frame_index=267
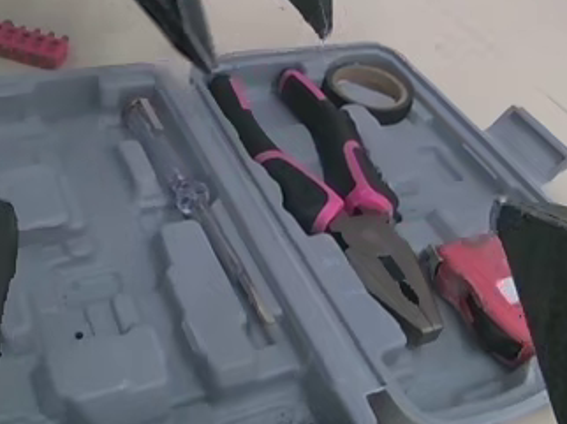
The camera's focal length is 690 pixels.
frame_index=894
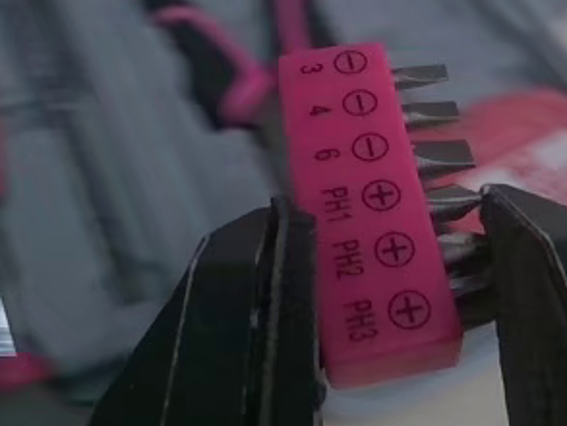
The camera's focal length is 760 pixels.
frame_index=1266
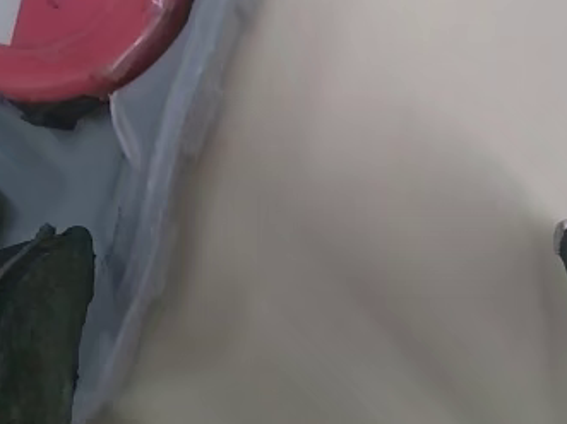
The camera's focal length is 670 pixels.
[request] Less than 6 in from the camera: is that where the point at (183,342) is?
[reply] yep
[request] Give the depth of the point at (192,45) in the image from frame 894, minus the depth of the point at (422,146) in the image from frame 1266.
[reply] 4.2 in
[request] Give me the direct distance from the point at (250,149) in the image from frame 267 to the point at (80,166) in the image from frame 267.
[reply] 2.7 in
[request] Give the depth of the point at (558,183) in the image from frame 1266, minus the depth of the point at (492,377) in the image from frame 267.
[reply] -5.7 in
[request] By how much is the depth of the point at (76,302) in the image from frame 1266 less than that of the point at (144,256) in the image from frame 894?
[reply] 3.7 in
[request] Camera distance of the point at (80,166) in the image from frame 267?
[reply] 10.2 in
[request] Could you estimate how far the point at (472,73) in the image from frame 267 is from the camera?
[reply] 16.0 in
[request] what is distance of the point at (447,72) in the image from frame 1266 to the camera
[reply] 4.2 in
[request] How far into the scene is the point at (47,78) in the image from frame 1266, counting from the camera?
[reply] 3.6 in
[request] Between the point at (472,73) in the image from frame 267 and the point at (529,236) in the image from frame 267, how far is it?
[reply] 13.0 in
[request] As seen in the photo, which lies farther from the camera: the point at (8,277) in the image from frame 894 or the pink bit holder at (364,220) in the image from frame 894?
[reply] the point at (8,277) in the image from frame 894
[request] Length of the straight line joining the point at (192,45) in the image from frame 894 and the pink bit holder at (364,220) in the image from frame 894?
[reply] 5.1 in
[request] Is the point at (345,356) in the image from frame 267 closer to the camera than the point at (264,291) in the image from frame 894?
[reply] nope
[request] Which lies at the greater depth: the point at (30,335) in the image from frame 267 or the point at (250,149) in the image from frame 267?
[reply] the point at (250,149) in the image from frame 267
